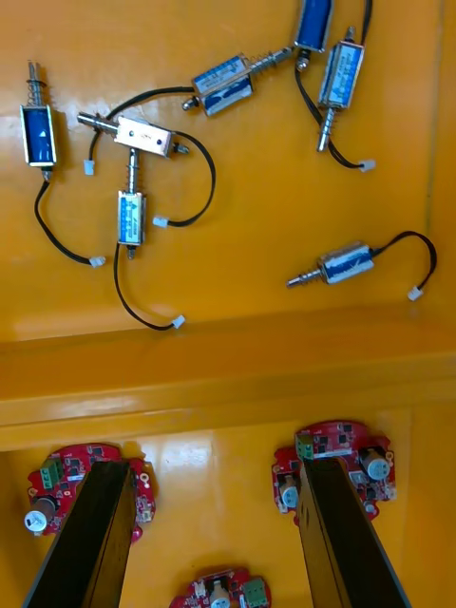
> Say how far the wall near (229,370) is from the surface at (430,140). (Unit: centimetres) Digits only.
17.7
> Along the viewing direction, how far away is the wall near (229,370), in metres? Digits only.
0.191
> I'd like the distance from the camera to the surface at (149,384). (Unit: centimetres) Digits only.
18.8
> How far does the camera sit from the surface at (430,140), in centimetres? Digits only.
21.6
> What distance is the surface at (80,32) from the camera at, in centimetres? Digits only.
19.4
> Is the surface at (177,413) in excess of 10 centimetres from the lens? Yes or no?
Yes
